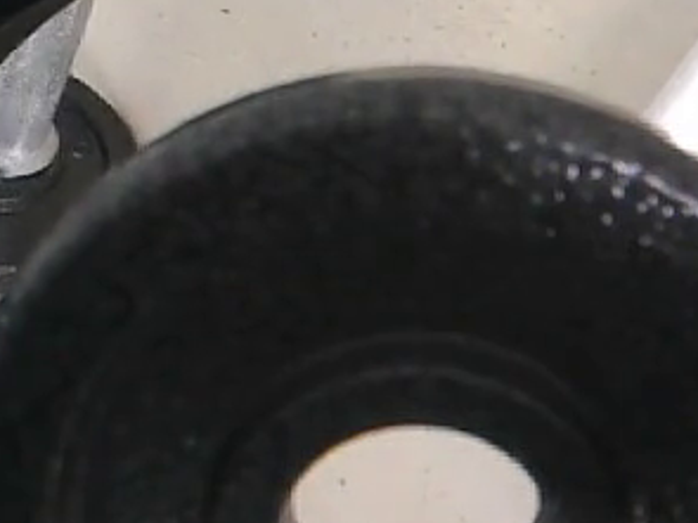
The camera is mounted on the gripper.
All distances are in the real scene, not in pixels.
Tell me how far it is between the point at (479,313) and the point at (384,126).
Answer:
0.7 inches
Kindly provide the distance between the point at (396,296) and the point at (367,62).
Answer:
9.4 inches
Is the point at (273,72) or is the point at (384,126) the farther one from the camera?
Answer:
the point at (273,72)
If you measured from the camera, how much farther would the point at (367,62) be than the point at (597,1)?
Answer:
2.2 inches
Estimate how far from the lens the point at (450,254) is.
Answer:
3.6 inches
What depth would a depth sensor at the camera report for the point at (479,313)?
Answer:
3.7 inches
